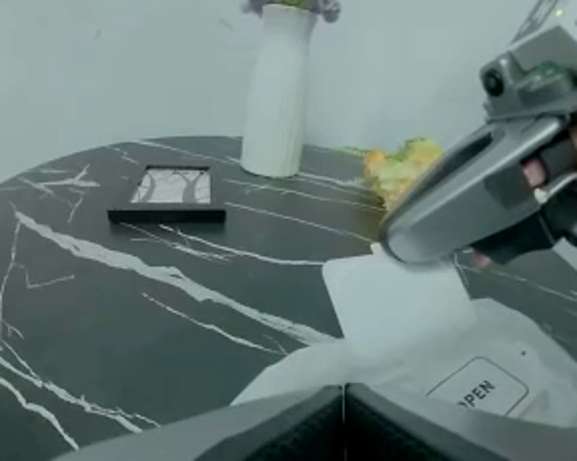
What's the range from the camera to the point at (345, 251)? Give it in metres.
~0.289 m
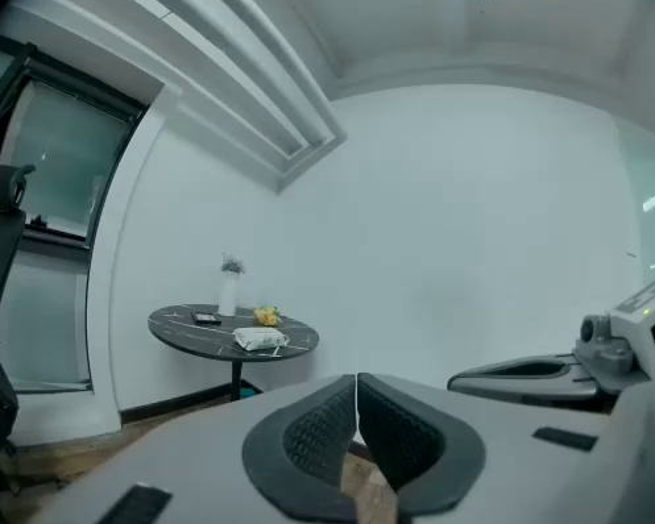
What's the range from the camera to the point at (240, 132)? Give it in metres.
~1.212 m
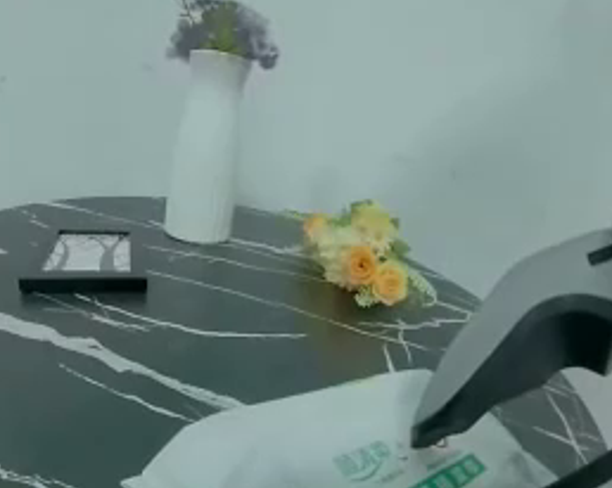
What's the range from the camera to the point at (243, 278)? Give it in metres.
~0.390 m
